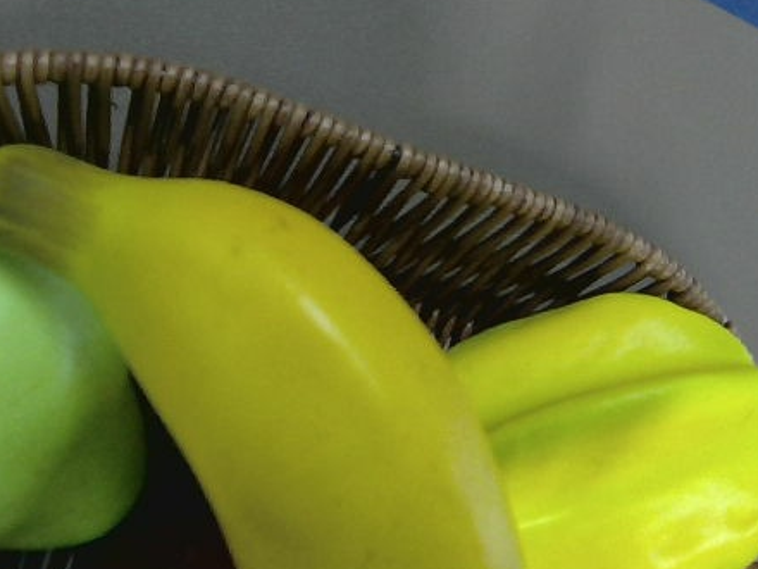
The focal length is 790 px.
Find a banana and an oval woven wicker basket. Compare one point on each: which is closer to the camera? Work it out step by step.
Banana: pixel (319, 414), depth ≈ 9.8 cm
Oval woven wicker basket: pixel (483, 250), depth ≈ 20.7 cm
Comparison: 9.8 < 20.7
Closer to the camera: banana
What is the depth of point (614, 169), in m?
0.252
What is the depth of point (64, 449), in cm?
13.7
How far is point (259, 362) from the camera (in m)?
0.101
